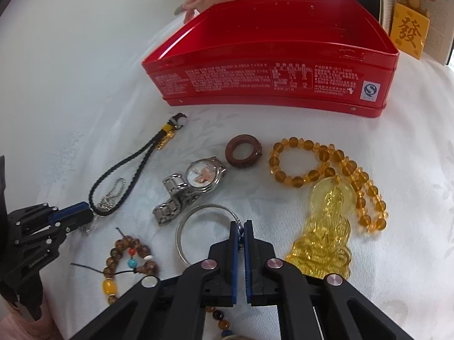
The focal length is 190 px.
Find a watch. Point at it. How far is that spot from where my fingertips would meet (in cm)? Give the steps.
Where the fingertips would meet: at (241, 230), depth ≈ 12.9 cm
Watch: at (202, 176), depth ≈ 14.8 cm
Ahead = object depth − fingertip depth = 14.8 − 12.9 = 1.9 cm
Right of the fingertips ≈ -3.0 cm
Down from the fingertips ≈ -3.7 cm
Total distance = √(ahead² + right² + down²) = √(1.9² + (-3.0)² + (-3.7)²) = 5.1 cm
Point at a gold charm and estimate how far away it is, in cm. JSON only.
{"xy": [321, 252], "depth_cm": 10.7}
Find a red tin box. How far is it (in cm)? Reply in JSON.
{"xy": [319, 52], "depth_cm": 10.8}
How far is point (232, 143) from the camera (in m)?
0.158
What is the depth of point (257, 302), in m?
0.067
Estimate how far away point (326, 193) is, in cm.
12.3
